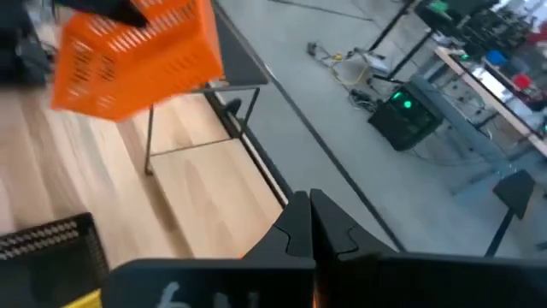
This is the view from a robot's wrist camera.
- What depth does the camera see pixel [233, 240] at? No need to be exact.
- 47 centimetres
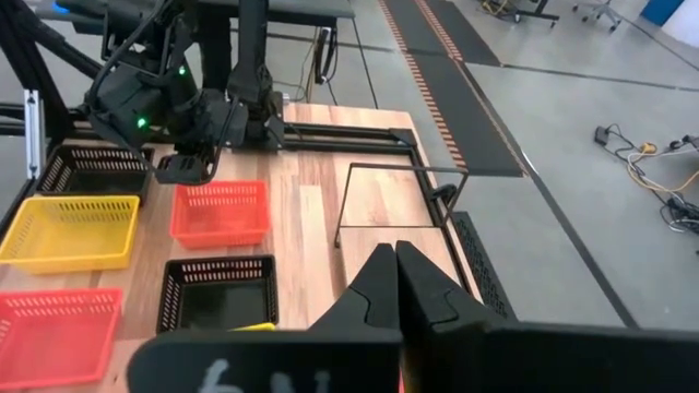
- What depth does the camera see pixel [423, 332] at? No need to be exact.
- 7 centimetres
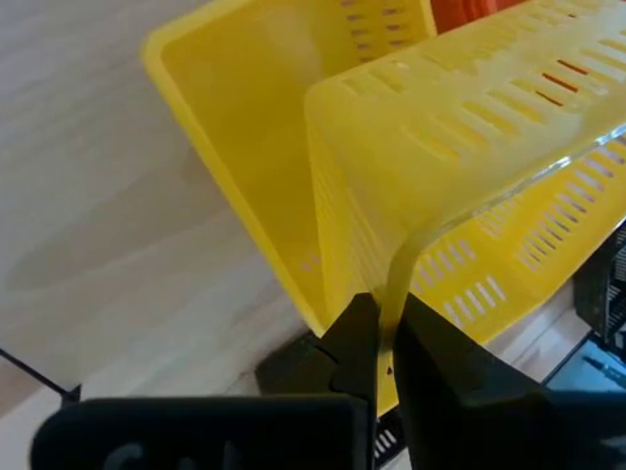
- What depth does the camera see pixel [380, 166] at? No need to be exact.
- 9 centimetres
